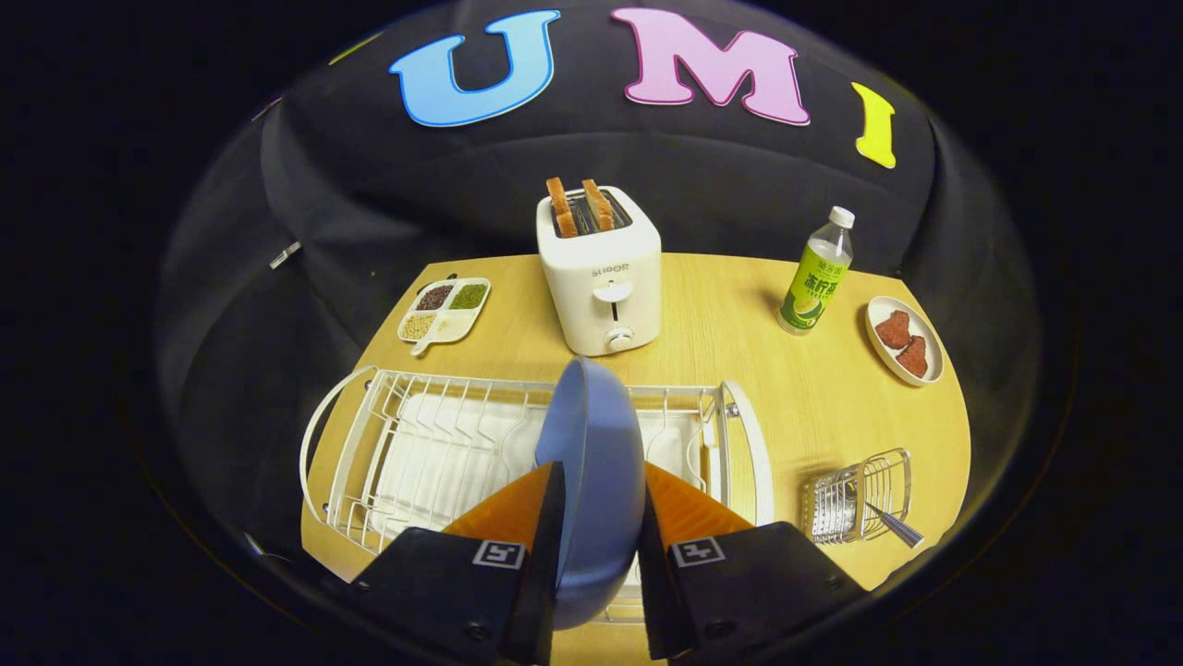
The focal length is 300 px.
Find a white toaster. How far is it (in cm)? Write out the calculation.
Position in the image: (602, 265)
Edges: (548, 281), (660, 255)
Apparent size = sqrt((660 - 548)**2 + (281 - 255)**2) = 115 px
Real size ~ 10.9 cm
Depth = focal length * real size / apparent size = 300 * 10.9 / 115 = 28.4 cm
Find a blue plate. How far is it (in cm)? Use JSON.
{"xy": [610, 525], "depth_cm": 8.7}
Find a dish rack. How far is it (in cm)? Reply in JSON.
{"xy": [441, 440], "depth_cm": 30.4}
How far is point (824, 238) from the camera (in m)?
0.258
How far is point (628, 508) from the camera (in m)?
0.095
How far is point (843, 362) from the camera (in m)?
0.333
